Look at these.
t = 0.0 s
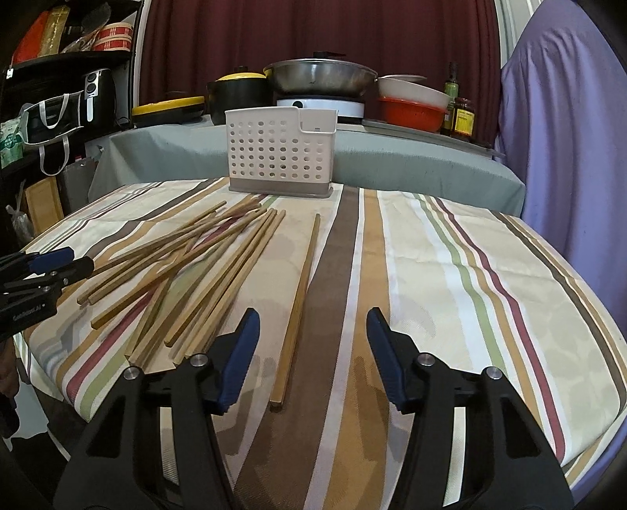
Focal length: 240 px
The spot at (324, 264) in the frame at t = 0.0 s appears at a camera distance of 0.216 metres.
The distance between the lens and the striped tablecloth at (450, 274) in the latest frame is 0.207 metres.
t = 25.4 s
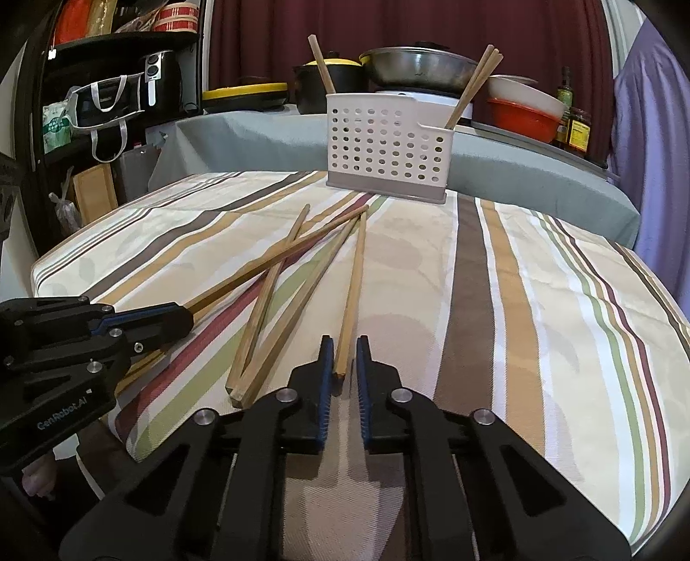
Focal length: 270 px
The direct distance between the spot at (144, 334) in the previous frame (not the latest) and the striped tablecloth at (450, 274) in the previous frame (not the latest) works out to 0.264 metres.
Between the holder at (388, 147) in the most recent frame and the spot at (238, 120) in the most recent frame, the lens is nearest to the holder at (388, 147) in the most recent frame.
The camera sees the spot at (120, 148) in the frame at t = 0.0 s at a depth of 0.584 metres.
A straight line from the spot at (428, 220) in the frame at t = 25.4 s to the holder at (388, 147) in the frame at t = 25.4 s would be 0.123 metres long.
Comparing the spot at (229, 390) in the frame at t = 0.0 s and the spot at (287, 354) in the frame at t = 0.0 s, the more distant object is the spot at (287, 354) in the frame at t = 0.0 s.
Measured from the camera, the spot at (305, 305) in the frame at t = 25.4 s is 0.161 metres away.
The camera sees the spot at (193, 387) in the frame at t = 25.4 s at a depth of 0.106 metres.
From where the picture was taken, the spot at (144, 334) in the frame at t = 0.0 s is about 0.131 metres away.
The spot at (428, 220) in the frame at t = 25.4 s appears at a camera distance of 0.285 metres.
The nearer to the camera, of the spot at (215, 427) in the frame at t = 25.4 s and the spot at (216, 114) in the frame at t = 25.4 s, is the spot at (215, 427) in the frame at t = 25.4 s.
